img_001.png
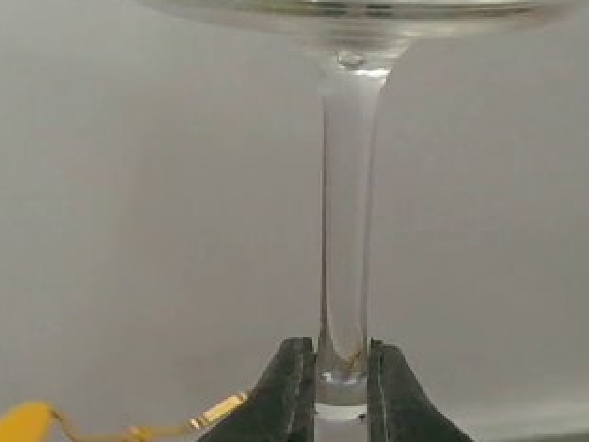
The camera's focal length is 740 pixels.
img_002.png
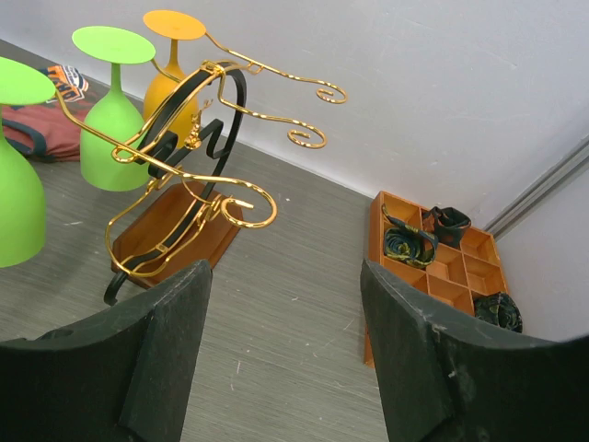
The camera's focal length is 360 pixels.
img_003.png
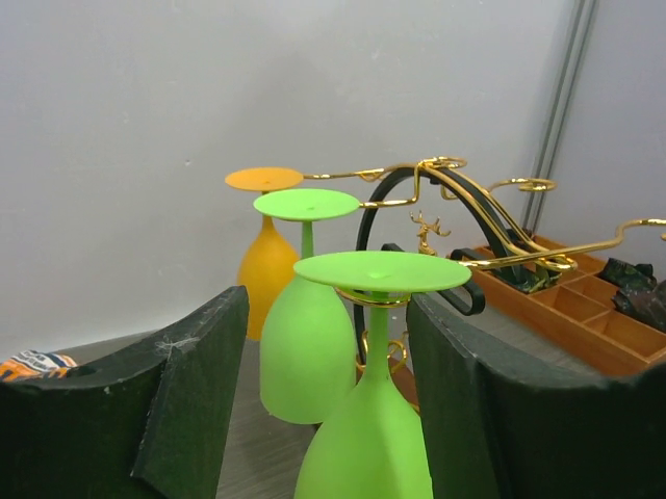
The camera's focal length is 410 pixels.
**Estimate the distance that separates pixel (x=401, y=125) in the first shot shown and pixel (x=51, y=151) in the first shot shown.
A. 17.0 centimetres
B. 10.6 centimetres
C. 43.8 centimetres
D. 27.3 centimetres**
D. 27.3 centimetres

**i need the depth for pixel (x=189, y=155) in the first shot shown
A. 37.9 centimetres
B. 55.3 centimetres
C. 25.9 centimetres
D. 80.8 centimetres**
B. 55.3 centimetres

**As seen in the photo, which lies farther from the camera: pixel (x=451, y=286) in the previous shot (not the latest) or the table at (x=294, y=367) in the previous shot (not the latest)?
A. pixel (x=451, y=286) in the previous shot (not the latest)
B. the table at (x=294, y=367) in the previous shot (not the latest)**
A. pixel (x=451, y=286) in the previous shot (not the latest)

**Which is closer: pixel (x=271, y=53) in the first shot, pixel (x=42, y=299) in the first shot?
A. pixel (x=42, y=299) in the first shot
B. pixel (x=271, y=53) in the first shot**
B. pixel (x=271, y=53) in the first shot

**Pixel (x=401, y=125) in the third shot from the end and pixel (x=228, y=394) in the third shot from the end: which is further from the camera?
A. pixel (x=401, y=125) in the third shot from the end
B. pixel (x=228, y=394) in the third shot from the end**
B. pixel (x=228, y=394) in the third shot from the end

